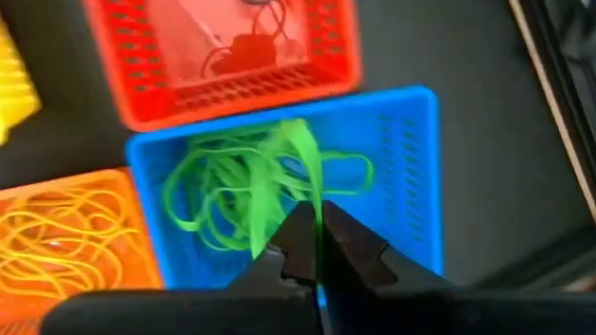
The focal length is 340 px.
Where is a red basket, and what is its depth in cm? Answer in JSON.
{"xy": [202, 60], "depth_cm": 20.7}
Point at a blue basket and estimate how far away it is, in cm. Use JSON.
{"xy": [380, 125], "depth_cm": 22.1}
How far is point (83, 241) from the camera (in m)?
0.23
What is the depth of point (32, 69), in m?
0.20
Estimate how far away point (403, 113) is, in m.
0.19
